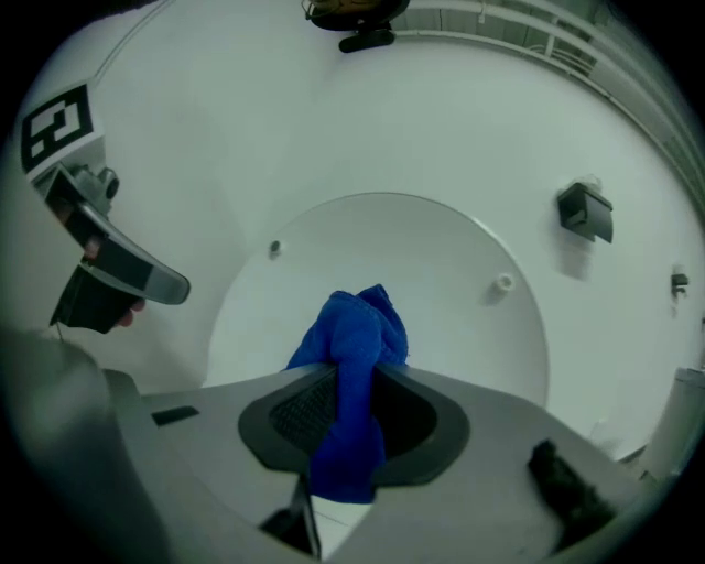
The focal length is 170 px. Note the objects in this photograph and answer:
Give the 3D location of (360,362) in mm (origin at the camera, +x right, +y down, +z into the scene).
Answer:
(3, 51, 96)

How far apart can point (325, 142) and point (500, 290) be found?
76.1cm

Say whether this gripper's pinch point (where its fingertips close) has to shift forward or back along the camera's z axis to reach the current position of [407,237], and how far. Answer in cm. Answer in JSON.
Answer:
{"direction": "forward", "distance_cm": 6.9}

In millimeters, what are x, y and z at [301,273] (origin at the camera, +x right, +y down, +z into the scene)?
(-67, -7, 197)

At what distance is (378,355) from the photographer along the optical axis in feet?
0.330

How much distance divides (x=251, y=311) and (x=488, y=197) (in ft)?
1.982

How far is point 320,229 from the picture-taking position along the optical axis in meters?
0.205

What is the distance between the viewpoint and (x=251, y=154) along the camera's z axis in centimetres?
46.7

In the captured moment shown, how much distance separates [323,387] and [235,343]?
0.590ft

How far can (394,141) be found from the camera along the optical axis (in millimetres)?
475

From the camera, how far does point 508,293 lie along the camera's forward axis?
0.406 feet

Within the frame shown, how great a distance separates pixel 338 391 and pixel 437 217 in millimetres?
188

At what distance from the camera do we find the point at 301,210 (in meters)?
0.544

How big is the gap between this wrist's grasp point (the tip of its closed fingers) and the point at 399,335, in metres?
0.041

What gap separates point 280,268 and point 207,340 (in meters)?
0.582

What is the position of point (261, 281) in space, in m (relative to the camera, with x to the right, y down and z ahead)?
(-0.124, 0.002, 0.201)

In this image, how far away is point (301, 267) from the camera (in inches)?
7.84

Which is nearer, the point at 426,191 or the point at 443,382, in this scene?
the point at 443,382

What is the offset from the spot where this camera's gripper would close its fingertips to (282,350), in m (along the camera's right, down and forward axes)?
(-0.080, 0.032, 0.073)

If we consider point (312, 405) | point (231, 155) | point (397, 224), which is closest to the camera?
point (312, 405)

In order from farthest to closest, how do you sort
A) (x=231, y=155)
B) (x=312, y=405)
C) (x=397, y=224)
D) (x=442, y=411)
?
(x=231, y=155) → (x=397, y=224) → (x=312, y=405) → (x=442, y=411)

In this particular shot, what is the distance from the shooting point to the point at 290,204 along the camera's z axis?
0.565m

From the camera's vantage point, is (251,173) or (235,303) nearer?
(235,303)

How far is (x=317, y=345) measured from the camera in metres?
0.110

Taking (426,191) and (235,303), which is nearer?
(235,303)

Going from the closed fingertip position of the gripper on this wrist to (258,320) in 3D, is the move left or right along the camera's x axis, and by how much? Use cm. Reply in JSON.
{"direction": "left", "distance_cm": 11.7}
